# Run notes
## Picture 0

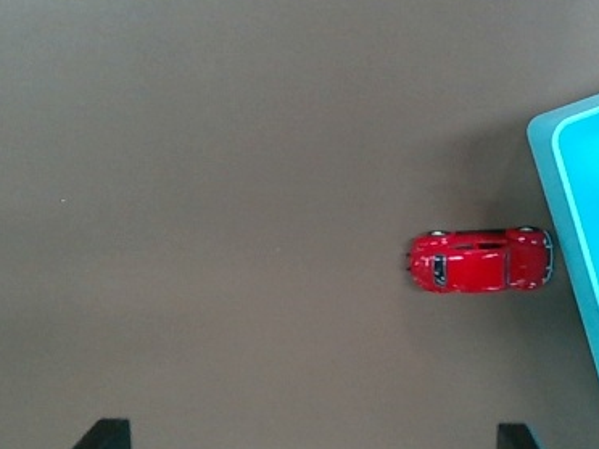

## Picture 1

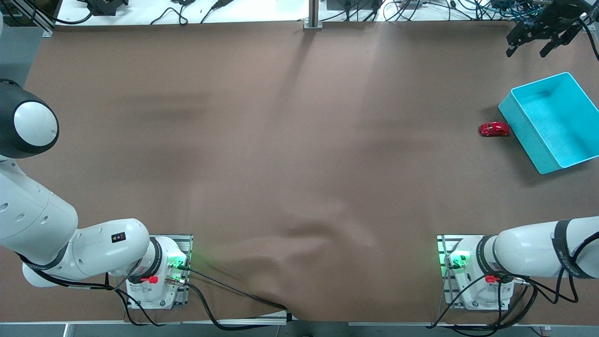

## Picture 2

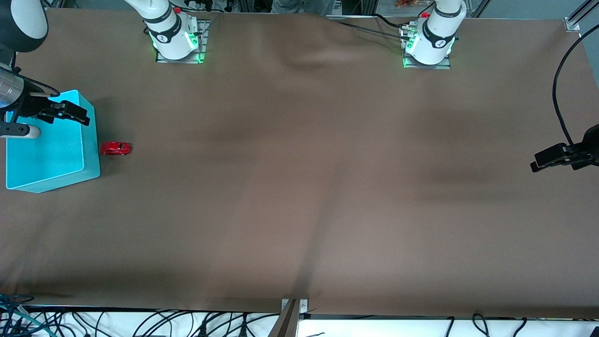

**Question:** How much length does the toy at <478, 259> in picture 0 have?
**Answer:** 4.3 inches

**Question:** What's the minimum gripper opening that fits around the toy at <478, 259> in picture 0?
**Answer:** 1.9 inches

